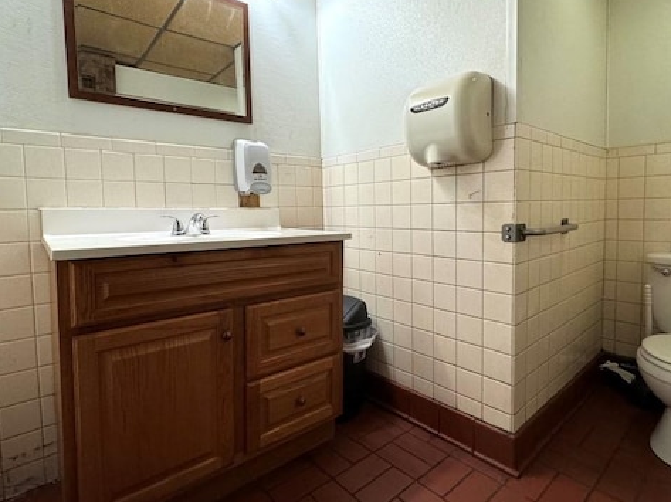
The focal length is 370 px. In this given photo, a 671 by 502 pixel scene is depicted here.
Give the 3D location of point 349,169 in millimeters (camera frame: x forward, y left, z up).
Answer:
(1799, -71, 411)

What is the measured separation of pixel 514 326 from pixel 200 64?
1609 mm

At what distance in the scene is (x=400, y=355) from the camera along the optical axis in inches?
66.1

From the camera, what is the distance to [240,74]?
1619 mm

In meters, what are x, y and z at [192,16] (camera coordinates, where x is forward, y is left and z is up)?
(1.49, 0.60, 0.99)

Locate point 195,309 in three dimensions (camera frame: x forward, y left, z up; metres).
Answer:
(1.06, 0.40, -0.16)

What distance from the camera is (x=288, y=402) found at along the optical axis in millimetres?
1285

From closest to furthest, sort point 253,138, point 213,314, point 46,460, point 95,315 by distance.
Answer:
point 95,315 < point 213,314 < point 46,460 < point 253,138

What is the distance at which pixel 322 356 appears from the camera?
137cm

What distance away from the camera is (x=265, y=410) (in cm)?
123

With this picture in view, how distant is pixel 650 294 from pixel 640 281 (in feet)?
0.67

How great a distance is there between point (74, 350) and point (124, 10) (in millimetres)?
1240

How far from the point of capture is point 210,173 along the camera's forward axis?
5.14ft

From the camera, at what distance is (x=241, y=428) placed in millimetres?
1193

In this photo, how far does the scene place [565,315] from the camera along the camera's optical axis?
1613 mm

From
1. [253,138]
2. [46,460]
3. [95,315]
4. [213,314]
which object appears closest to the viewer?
[95,315]

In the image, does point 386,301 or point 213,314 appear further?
point 386,301

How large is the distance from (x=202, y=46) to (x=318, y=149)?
0.71 meters

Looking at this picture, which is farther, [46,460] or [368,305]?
[368,305]

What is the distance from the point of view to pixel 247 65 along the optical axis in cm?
162

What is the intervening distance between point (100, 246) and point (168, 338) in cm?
30

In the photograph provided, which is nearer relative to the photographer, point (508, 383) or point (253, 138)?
point (508, 383)

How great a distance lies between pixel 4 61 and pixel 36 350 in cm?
95
